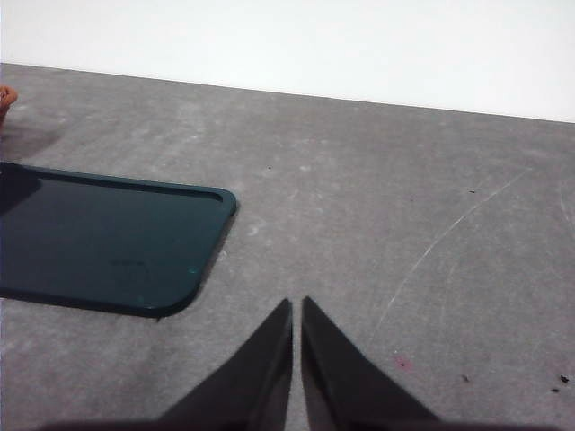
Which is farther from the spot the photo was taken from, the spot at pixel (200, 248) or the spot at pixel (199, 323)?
the spot at pixel (200, 248)
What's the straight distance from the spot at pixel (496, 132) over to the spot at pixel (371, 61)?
roughly 0.220 m
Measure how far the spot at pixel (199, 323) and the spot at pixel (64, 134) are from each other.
roughly 0.360 m
